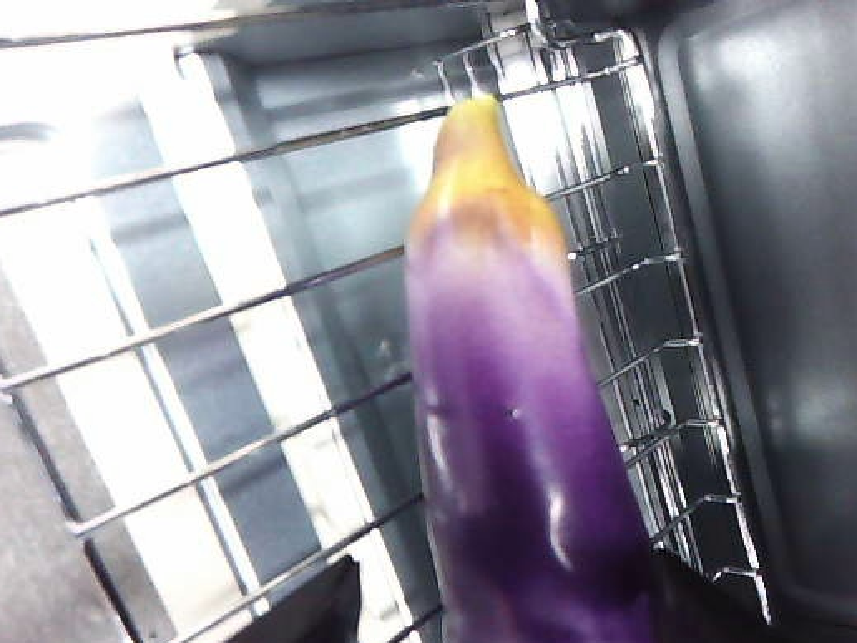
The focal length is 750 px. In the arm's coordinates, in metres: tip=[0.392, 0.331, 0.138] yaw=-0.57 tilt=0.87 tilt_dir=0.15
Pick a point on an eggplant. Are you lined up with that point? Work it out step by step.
Eggplant: pixel (540, 540)
Going straight down, the gripper lands at: (509, 576)
Offset right in the image ≈ -0.004 m
Offset up in the image ≈ 0.006 m
Image right, in the arm's axes = (cos(yaw), sin(yaw)) = (cos(-0.57), sin(-0.57)) = (0.842, -0.540)
Image up, in the arm's axes = (-sin(yaw), cos(yaw)) = (0.540, 0.842)
Move = offset right × image right + offset up × image up = -0.004 × (0.842, -0.540) + 0.006 × (0.540, 0.842) = (0.000, 0.007) m
Goal = tip + move = (0.392, 0.331) + (0.000, 0.007) = (0.392, 0.338) m
Length of the move = √(0.000² + 0.007²) = 0.007 m
Lined up (within 0.02 m)? 0.007 < 0.02, so yes
